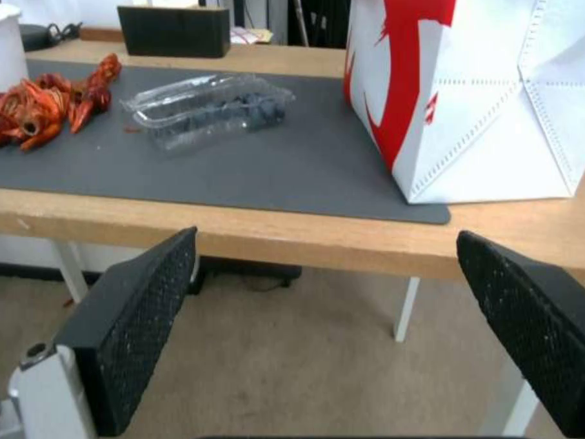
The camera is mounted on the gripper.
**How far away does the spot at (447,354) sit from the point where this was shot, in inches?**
~44.2 in

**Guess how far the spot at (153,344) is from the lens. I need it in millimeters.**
~88 mm

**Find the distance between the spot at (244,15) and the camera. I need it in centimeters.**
~150.1 cm

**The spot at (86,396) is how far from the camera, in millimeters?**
~69 mm

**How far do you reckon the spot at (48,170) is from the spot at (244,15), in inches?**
~52.6 in

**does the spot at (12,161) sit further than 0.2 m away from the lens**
yes

